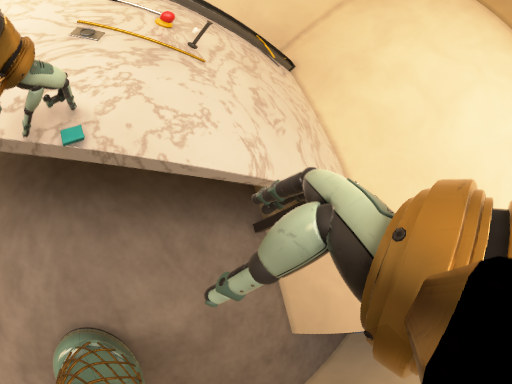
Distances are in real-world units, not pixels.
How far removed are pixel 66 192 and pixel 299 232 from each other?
1.111m

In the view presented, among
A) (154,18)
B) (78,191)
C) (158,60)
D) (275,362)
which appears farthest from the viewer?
(275,362)

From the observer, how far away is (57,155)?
7.77 inches

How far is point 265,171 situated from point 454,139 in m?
1.049

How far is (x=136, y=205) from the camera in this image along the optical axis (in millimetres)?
911

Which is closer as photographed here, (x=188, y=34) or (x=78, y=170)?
(x=188, y=34)

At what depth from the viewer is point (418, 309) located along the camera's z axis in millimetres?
19

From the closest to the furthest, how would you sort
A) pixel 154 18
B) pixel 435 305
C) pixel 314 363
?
pixel 435 305
pixel 154 18
pixel 314 363

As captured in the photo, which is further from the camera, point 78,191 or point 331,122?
point 331,122

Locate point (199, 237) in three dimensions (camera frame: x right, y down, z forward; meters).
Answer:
(-0.337, 0.271, 1.107)

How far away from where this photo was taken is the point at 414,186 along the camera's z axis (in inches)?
31.23

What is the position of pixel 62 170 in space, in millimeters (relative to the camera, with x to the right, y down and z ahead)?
(-1002, -111, 647)

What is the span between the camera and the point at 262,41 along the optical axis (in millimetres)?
1147

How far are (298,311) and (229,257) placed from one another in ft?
2.183

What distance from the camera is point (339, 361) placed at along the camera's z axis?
1.200 m

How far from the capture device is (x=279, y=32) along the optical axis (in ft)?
4.413

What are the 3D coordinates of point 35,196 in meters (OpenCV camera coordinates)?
(-1.062, 0.022, 0.497)

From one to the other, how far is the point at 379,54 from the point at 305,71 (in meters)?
0.625

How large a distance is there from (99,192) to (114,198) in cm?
9.2

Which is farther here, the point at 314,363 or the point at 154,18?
the point at 314,363

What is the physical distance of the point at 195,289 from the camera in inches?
37.04

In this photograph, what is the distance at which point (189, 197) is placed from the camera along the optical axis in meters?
1.175

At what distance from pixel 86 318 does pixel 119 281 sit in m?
0.263
